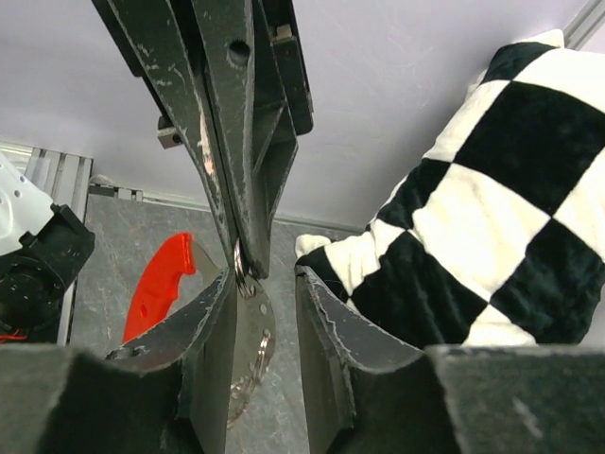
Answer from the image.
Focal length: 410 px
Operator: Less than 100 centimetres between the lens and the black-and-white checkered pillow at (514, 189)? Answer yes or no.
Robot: Yes.
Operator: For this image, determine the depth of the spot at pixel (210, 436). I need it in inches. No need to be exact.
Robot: About 3 inches.
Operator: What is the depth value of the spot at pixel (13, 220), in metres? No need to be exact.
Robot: About 0.33 metres.
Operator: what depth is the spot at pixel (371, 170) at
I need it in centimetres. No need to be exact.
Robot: About 87 centimetres.
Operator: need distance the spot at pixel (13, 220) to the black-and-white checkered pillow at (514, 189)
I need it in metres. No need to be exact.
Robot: About 0.58 metres.
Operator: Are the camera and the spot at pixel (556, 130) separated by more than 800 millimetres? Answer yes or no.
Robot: No.
